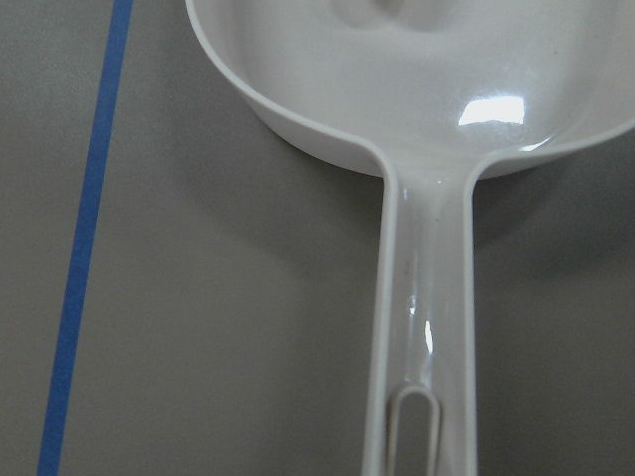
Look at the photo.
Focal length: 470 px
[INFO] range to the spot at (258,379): 8.5 inches.
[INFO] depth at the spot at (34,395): 8.5 inches.
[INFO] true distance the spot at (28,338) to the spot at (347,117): 7.3 inches.
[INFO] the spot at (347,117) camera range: 9.0 inches.
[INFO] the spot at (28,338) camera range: 8.7 inches.
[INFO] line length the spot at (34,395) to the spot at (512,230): 9.4 inches.
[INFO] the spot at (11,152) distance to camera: 9.2 inches.
